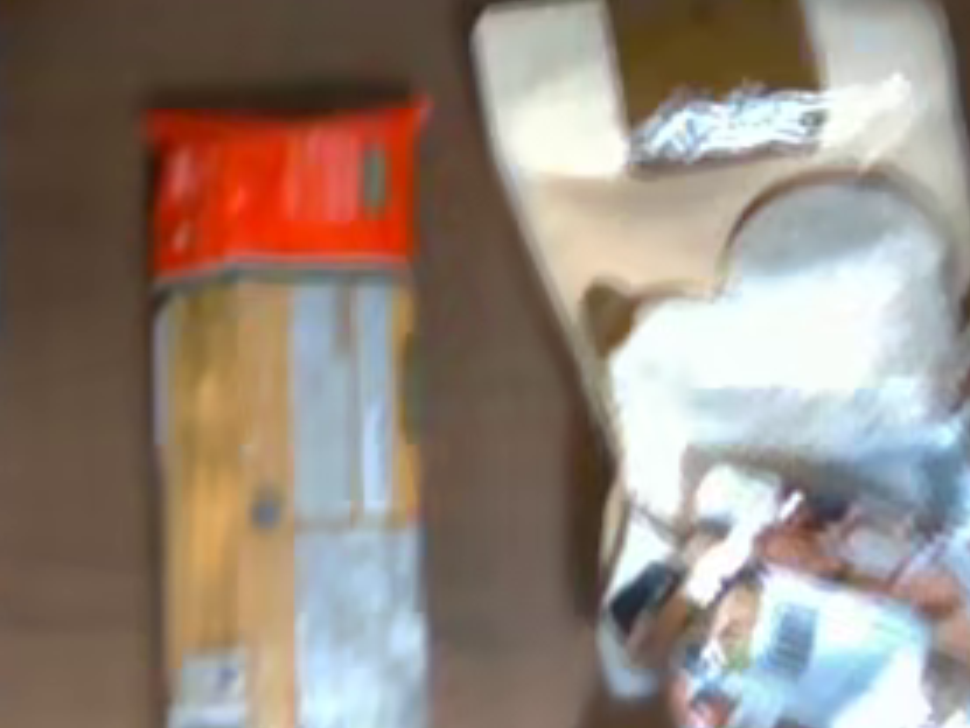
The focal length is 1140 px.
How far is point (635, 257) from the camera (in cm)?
38.1
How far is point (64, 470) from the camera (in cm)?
39.1
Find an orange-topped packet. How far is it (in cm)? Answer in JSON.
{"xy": [288, 190], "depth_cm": 37.3}
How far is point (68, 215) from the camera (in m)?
0.406
